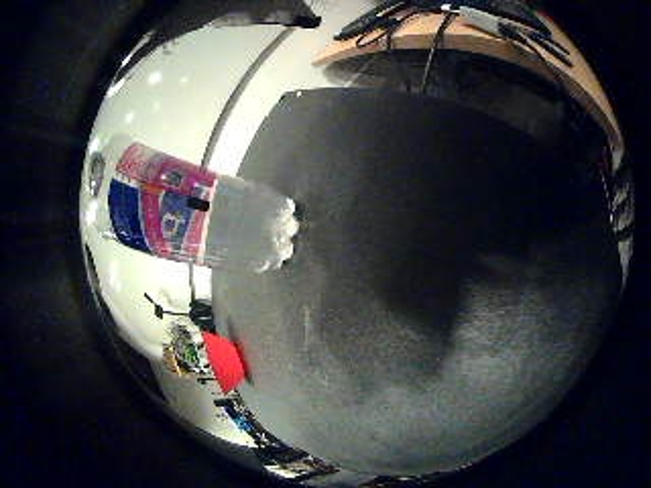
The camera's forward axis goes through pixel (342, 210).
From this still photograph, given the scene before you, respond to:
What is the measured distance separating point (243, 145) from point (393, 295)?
0.644m

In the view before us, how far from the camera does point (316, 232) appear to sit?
0.338 ft

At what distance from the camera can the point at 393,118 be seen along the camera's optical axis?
0.284ft

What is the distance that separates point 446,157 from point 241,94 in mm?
622

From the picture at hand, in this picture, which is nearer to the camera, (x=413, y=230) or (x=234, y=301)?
(x=413, y=230)

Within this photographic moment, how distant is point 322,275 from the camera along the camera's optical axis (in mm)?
90

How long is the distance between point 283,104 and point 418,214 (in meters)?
0.395

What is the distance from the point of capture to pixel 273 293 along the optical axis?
0.404 ft

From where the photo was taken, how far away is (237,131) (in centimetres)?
41.9

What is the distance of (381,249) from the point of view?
0.072 meters

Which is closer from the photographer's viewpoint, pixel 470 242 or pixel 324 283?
pixel 470 242

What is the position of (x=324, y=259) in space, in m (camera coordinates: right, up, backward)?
(-0.019, -0.030, -0.093)

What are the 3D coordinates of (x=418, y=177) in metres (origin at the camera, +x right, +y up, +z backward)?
(0.030, 0.015, -0.069)

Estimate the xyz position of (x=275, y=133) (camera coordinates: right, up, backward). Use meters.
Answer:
(-0.147, 0.143, -0.249)

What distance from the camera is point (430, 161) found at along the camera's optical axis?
0.218 feet

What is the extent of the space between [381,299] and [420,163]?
67 millimetres

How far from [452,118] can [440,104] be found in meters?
0.014

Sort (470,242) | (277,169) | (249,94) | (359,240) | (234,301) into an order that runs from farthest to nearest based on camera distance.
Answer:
1. (249,94)
2. (234,301)
3. (277,169)
4. (359,240)
5. (470,242)

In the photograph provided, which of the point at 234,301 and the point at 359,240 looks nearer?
the point at 359,240

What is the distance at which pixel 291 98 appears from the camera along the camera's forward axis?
268 millimetres

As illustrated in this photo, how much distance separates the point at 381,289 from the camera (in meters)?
0.066

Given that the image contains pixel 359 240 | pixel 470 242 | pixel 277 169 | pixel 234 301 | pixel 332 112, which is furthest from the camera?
pixel 234 301
